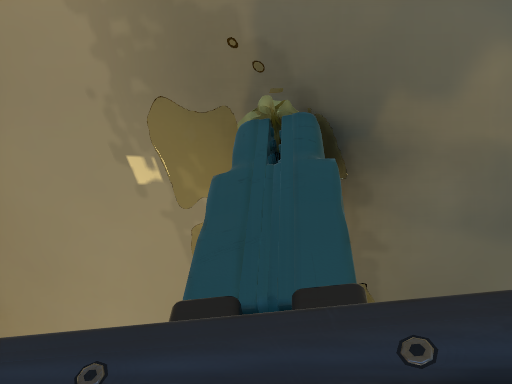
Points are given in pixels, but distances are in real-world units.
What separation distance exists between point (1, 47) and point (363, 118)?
138 millimetres

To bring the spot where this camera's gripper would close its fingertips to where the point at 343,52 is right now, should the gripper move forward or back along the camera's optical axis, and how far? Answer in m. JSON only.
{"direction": "back", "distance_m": 0.024}

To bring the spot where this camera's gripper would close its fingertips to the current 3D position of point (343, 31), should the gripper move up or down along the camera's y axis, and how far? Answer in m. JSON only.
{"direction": "up", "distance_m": 0.030}

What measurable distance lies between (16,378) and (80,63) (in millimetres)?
128

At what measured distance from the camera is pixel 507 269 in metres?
0.150

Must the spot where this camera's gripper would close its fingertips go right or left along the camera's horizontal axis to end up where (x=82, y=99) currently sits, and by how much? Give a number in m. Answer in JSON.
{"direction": "left", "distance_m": 0.074}

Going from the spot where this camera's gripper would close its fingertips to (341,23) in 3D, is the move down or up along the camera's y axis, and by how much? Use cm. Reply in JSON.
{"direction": "up", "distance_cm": 3.2}

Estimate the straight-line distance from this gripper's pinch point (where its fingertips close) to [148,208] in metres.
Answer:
0.076

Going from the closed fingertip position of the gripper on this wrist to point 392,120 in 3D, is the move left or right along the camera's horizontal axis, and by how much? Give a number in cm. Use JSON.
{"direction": "right", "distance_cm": 3.0}

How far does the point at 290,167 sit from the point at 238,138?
0.081ft

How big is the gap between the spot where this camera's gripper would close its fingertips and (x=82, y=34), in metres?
0.079

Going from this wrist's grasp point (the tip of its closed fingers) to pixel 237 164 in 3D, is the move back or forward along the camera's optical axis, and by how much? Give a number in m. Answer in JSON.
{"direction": "back", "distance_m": 0.027}

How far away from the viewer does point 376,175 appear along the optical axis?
0.148 metres

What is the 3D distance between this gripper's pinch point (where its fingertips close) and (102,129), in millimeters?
76

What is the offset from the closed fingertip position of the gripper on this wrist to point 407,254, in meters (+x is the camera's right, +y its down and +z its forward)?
(0.042, 0.033, 0.009)

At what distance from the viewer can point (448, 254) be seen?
15.5cm

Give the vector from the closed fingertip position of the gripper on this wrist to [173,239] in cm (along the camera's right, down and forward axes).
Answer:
(-4.5, 3.3, 5.6)

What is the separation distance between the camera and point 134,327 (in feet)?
0.235

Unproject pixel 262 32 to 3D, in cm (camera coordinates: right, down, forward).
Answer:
(0.2, -4.5, 13.5)

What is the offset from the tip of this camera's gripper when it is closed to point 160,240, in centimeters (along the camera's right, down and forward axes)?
(-5.1, 3.3, 6.0)
